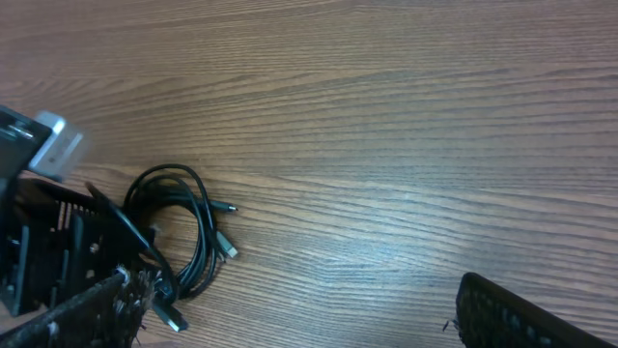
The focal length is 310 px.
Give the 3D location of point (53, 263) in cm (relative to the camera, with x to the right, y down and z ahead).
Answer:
(-18.0, 6.5, 22.1)

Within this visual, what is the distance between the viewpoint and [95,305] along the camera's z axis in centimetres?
7.1

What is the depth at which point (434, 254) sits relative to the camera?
255mm

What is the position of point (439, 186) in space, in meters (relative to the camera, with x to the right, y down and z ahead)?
(0.116, 0.012, 0.272)

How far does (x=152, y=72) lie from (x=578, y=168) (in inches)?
18.35

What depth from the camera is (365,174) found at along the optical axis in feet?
0.955

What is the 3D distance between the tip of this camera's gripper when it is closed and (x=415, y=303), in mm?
187

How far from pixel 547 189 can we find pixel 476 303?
22.4cm

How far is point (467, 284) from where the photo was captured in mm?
89

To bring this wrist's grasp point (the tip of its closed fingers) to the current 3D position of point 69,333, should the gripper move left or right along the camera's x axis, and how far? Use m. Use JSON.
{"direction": "left", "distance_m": 0.048}

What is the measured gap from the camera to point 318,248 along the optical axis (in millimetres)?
279

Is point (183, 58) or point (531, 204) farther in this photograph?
point (183, 58)

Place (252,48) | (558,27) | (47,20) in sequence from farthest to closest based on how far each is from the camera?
(47,20) → (252,48) → (558,27)

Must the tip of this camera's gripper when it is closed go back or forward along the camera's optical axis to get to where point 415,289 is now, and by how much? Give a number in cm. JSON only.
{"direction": "forward", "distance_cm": 15.4}

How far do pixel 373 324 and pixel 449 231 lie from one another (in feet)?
0.320

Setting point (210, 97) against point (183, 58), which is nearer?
point (210, 97)

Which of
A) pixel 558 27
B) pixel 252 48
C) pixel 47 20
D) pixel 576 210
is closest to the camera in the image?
pixel 576 210

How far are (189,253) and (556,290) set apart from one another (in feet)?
1.011

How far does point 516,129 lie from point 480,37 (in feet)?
0.343

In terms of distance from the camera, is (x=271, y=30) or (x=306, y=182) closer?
(x=306, y=182)

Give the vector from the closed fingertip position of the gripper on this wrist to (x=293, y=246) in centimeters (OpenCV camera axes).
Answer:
(-1.2, 3.2, 19.0)

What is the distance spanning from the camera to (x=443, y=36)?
0.321 meters

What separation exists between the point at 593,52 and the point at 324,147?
0.835ft

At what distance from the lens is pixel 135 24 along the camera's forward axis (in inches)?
17.58

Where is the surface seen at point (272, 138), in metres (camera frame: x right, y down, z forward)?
(-0.035, -0.035, 0.328)

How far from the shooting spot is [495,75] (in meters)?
0.293

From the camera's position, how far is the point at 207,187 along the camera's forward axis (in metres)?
0.327
